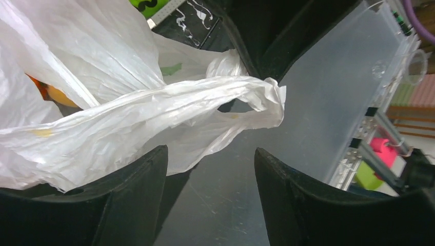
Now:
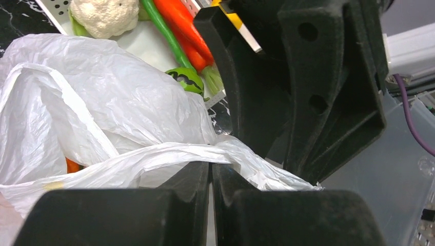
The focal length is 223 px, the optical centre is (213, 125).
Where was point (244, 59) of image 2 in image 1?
moved
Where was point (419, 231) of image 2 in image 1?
[361, 125]
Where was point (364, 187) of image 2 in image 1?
[325, 90]
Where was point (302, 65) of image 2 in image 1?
moved
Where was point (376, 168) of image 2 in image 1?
[338, 73]
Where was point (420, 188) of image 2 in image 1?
[369, 90]
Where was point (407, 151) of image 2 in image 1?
[365, 56]
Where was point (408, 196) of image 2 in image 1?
[359, 97]
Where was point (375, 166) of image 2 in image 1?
[337, 71]
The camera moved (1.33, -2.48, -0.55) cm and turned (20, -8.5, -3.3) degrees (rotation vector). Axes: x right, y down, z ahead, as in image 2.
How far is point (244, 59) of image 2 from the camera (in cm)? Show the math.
In image 1: it moved, so can't triangulate
Depth by eye ~ 13.3 cm
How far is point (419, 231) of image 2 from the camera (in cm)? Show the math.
In image 1: (361, 125)
Lens distortion: small
With the camera's turn undone = (361, 125) rotated by (-20, 8.5, 3.3) degrees = (426, 224)
Parallax in x = 426 - 419 = 7 px, too small to triangulate
Depth by eye ~ 53.8 cm
